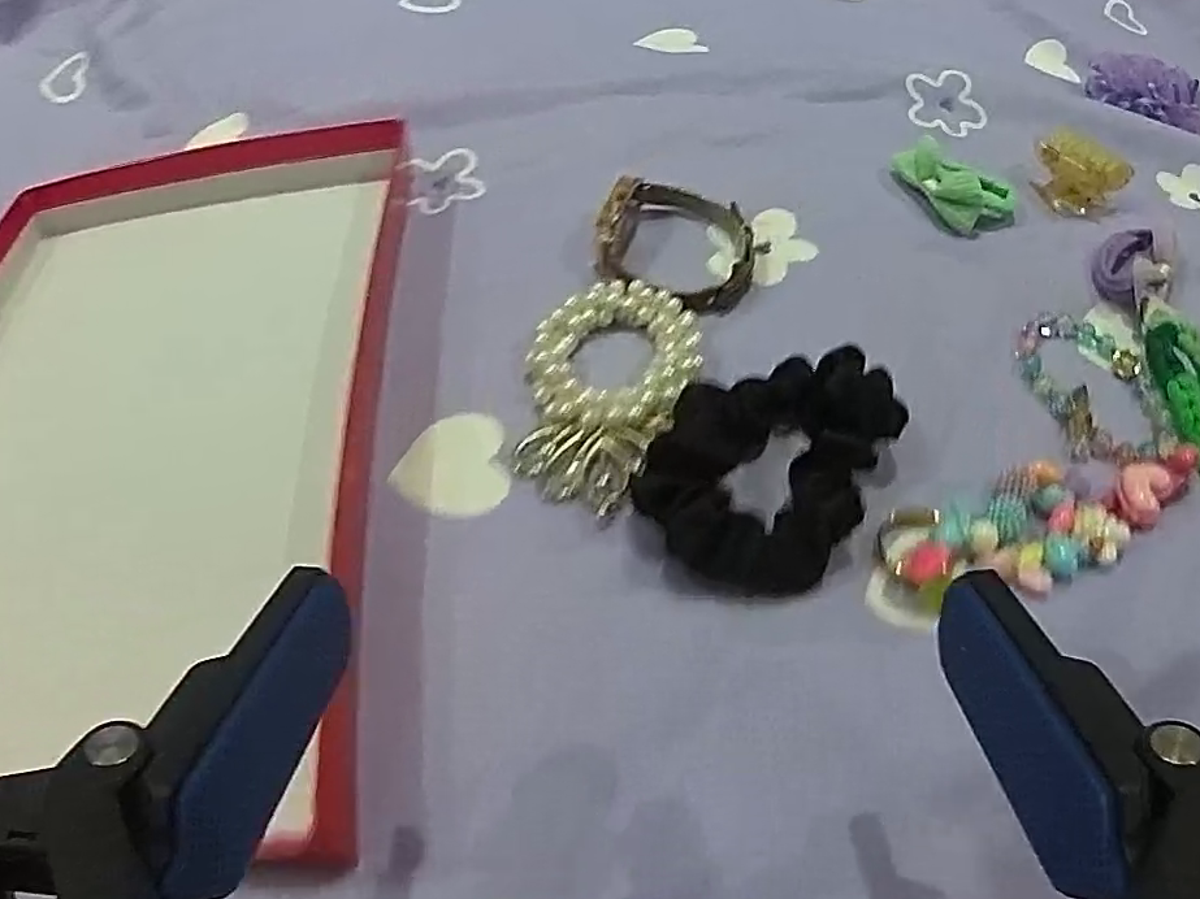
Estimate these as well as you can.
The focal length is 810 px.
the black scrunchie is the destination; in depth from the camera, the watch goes closer
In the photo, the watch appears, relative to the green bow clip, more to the left.
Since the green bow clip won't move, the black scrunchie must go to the right in the image to meet it.
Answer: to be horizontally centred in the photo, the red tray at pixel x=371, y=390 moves right.
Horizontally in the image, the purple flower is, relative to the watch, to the right.
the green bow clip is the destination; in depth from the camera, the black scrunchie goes farther
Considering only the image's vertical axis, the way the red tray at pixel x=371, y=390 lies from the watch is down.
